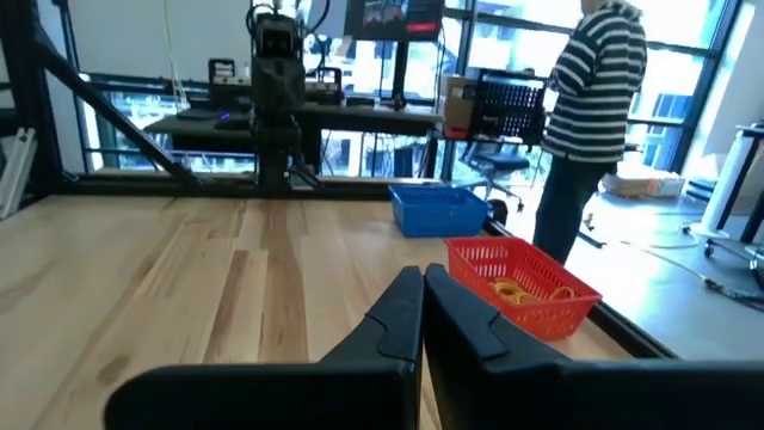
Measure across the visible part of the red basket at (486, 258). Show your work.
Physical size ≈ 16.2 cm
Edge pixels: (462, 239), (580, 325)
Size in the image = √((580 - 462)² + (325 - 239)²) = 146 px
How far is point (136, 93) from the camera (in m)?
2.789
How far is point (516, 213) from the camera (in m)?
3.406
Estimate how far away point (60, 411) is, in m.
0.267
